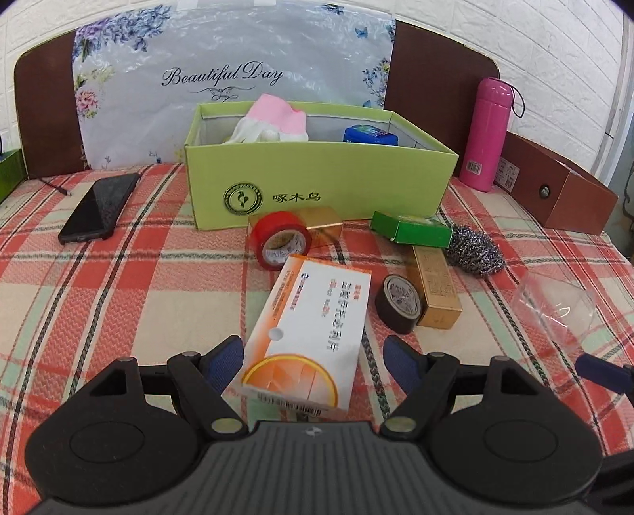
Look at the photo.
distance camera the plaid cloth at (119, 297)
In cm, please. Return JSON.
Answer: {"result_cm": 19.8}
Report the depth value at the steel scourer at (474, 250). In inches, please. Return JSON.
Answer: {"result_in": 10.0}
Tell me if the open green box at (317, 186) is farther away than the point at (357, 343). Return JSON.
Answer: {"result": true}
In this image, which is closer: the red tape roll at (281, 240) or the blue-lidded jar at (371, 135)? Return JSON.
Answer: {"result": "red tape roll"}
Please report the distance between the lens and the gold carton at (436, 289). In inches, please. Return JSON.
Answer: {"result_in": 8.5}
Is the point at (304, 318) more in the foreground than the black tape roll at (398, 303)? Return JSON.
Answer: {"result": true}
